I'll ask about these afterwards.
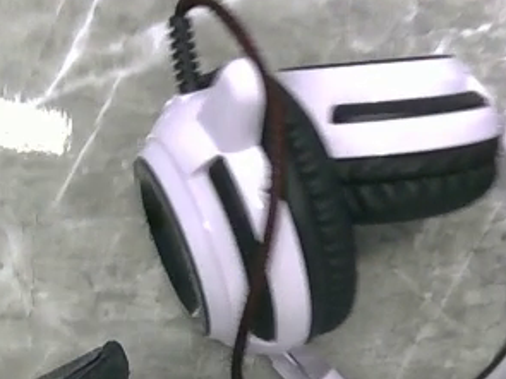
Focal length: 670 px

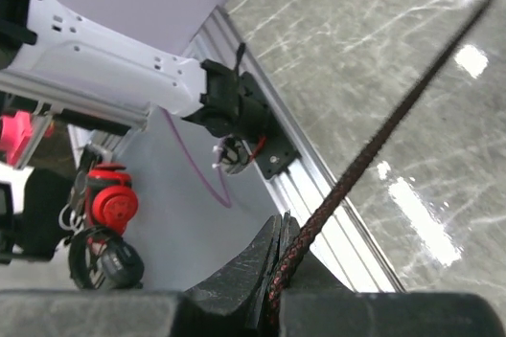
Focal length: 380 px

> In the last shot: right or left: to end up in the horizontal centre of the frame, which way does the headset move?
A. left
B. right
B
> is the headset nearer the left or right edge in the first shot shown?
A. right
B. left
A
